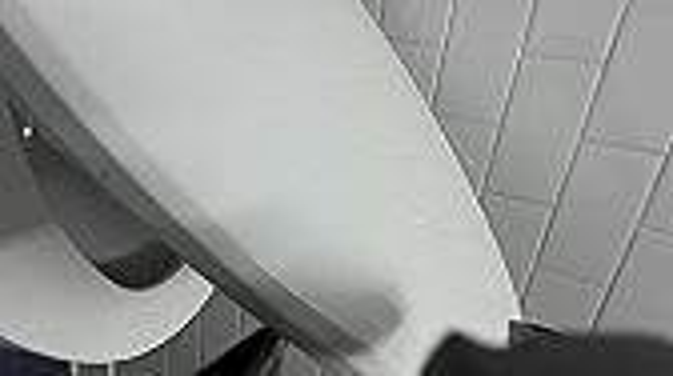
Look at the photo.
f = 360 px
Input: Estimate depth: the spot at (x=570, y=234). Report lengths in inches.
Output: 16.6 in
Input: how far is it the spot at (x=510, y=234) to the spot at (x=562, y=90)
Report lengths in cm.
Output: 17.3 cm
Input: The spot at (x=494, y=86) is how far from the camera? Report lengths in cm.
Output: 41.5 cm
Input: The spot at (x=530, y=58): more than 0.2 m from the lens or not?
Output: Yes
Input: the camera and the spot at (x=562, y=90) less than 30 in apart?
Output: Yes
